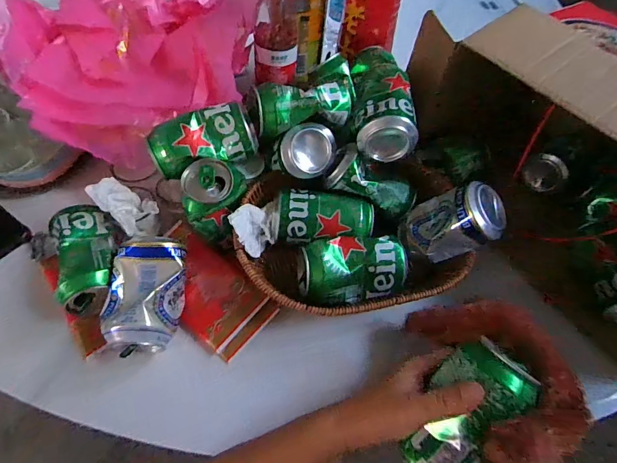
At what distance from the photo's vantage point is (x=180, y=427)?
35.1cm

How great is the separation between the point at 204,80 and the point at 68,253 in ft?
0.77

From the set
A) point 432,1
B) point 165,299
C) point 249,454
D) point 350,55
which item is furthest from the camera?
point 432,1

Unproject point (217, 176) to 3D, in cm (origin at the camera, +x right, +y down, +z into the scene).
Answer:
(-9.5, -5.7, 39.3)

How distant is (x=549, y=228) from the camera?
0.47 m

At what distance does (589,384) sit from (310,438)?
0.35 metres

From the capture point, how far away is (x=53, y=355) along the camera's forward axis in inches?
15.09

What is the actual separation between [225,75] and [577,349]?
52.8 cm

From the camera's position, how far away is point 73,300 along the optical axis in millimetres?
367

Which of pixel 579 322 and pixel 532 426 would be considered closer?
pixel 532 426

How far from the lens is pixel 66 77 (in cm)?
43.6

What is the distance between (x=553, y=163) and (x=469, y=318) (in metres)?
0.30

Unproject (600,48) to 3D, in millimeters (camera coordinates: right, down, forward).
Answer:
(293, -184, 376)

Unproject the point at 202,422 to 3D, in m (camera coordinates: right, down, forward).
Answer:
(-0.100, 0.180, 0.354)

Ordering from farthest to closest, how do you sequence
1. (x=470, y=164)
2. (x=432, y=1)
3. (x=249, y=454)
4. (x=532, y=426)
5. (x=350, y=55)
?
1. (x=432, y=1)
2. (x=350, y=55)
3. (x=470, y=164)
4. (x=249, y=454)
5. (x=532, y=426)

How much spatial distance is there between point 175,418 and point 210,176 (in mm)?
238

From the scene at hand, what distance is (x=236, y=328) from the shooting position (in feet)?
1.29

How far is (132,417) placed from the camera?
35.8cm

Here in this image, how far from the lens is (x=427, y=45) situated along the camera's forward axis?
0.47 metres

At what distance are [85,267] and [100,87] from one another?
21.7 centimetres

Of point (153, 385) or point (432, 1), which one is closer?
point (153, 385)

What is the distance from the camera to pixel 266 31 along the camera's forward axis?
50.9cm

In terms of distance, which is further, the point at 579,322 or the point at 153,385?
the point at 579,322
